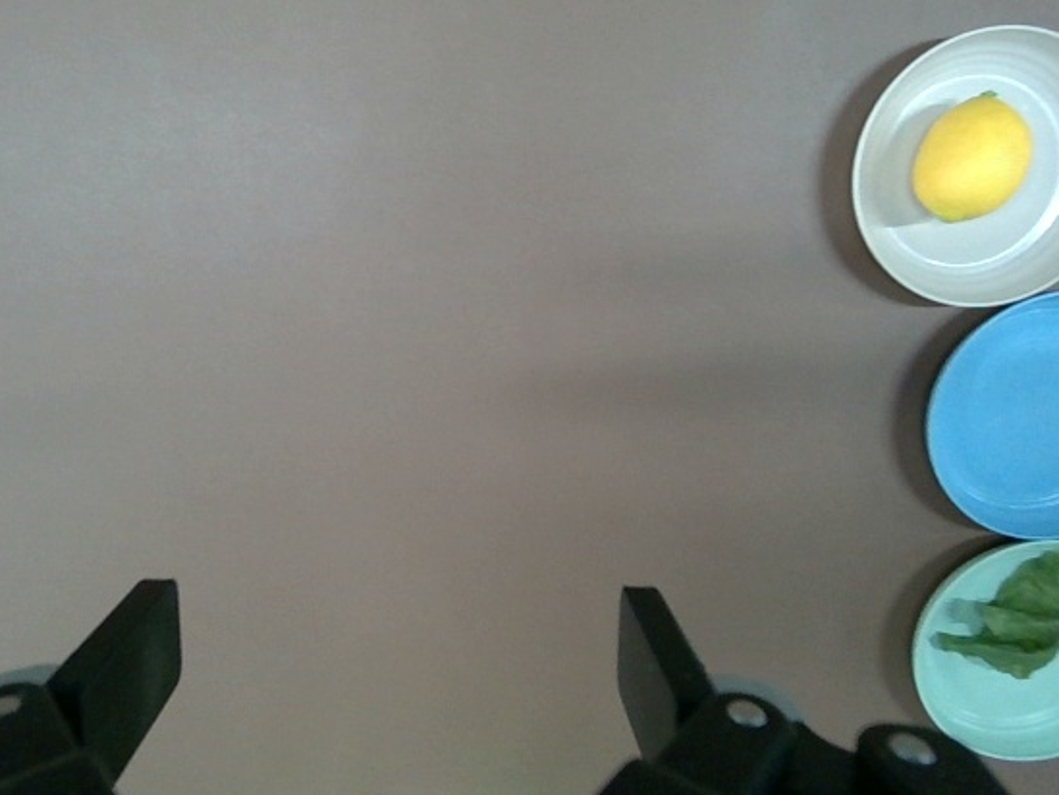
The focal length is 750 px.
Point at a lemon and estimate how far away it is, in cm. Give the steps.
Pixel: (975, 153)
Edges: (935, 123), (1009, 197)
Size in pixels = √((1009 − 935)² + (197 − 123)²) = 105 px
Physical size ≈ 6.8 cm
Depth = focal length × physical size / size in pixels = 750 × 6.8 / 105 = 48.6 cm
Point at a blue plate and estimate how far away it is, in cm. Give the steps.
Pixel: (992, 417)
Edges: (992, 319), (992, 529)
Size in pixels = 529 − 319 = 210 px
Physical size ≈ 16.9 cm
Depth = focal length × physical size / size in pixels = 750 × 16.9 / 210 = 60.4 cm
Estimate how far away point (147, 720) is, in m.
0.138
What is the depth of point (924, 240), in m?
0.557
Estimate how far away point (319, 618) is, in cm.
62.5
